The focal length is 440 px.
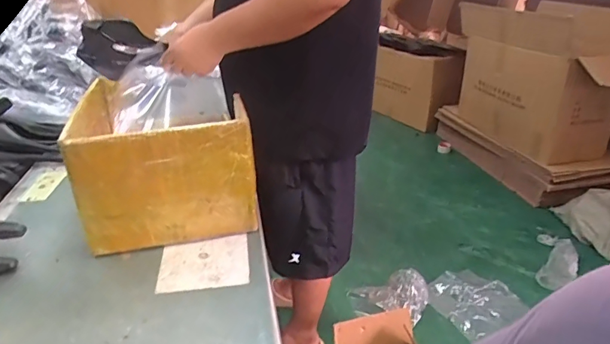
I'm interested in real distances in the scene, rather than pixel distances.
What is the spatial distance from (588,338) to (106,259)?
2.454 feet

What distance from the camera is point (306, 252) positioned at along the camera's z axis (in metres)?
1.18

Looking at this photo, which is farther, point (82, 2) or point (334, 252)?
point (82, 2)

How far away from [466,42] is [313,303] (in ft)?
6.14

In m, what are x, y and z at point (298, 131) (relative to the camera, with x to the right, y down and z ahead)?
(-0.016, -0.091, 0.999)

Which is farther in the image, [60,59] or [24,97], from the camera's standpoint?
[60,59]

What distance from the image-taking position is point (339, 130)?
1.02 metres

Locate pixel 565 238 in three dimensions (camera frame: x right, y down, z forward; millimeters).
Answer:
(1233, 313, 2095)

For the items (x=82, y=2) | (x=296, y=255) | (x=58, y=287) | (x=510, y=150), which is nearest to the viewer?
(x=58, y=287)

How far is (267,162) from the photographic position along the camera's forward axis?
1.06 meters

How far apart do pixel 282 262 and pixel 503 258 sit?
1246 mm

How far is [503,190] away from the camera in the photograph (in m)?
2.47

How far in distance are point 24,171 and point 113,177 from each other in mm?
496

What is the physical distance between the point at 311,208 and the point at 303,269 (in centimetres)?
19.3

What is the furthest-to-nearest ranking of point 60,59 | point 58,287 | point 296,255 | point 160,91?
point 60,59 > point 296,255 > point 160,91 > point 58,287

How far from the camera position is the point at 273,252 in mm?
1191

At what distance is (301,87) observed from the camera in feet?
3.01

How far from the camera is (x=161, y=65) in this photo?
0.97m

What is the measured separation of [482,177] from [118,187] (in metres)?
2.45

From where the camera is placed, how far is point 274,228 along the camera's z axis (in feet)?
3.77

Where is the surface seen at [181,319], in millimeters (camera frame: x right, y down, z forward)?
(-178, 211, 637)

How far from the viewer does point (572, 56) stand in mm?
1922
